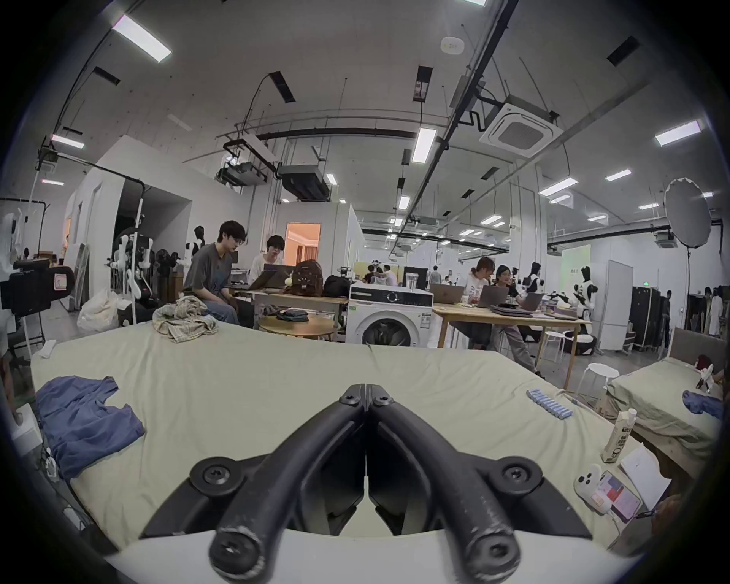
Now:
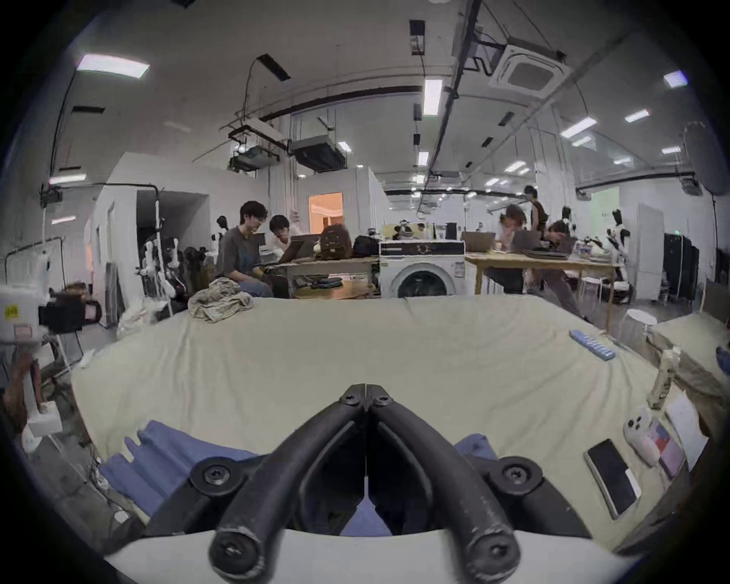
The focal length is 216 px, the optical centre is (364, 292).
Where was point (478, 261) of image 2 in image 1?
[445, 314]
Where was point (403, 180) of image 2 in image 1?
[382, 220]
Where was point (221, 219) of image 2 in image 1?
[199, 229]
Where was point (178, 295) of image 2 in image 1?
[143, 297]
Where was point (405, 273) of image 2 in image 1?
[371, 319]
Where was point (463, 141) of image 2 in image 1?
[445, 190]
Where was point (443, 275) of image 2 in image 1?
[408, 325]
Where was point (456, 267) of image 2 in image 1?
[423, 319]
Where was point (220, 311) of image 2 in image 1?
[184, 332]
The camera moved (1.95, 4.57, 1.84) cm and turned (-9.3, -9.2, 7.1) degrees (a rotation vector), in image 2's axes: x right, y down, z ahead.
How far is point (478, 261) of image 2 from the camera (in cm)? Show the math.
Same point in image 1: (445, 314)
Lens distortion: too large to triangulate
Depth ≈ 131.8 cm
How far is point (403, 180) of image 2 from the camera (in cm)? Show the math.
Same point in image 1: (382, 220)
Lens distortion: too large to triangulate
Depth ≈ 751.5 cm
